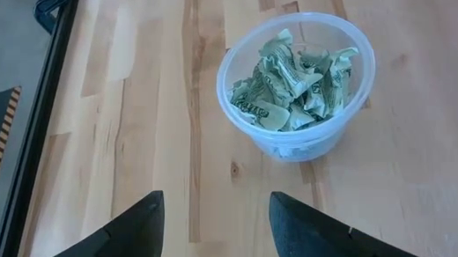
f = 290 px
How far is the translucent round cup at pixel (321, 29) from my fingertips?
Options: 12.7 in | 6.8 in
6.8 in
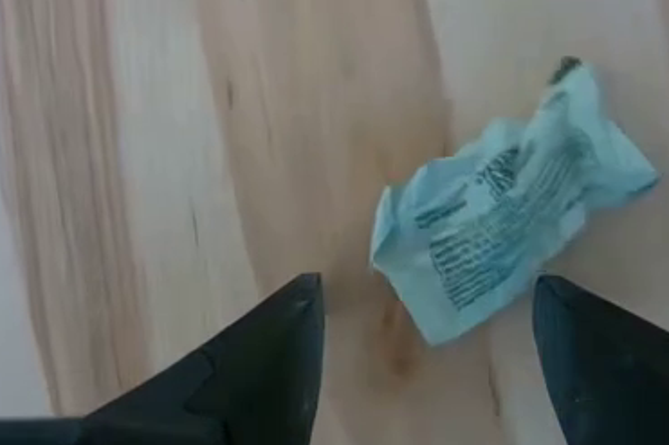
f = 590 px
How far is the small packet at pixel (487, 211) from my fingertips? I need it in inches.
0.8 in
